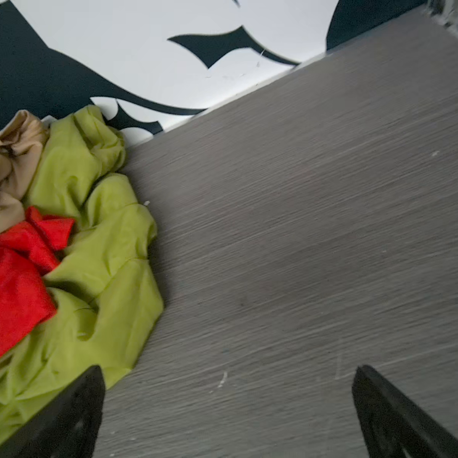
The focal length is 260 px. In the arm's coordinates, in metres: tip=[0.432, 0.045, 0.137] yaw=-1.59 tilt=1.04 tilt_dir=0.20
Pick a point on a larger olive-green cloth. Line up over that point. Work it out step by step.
Larger olive-green cloth: pixel (103, 290)
Spot straight below the gripper: (286, 383)
Error right in the picture ~ -0.164 m
Error up in the picture ~ 0.078 m
Picture right, in the arm's axes = (cos(yaw), sin(yaw)) = (cos(-1.59), sin(-1.59)) = (-0.019, -1.000)
Picture up, in the arm's axes = (-sin(yaw), cos(yaw)) = (1.000, -0.019)
Move = error right * picture right + error up * picture up = -0.164 * (-0.019, -1.000) + 0.078 * (1.000, -0.019) = (0.081, 0.163) m
Target = tip + move = (0.432, 0.045) + (0.081, 0.163) = (0.513, 0.208) m
Length of the move = sqrt(0.081**2 + 0.163**2) = 0.182 m
Lined up to begin with (within 0.02 m)? 0.182 >= 0.02, so no
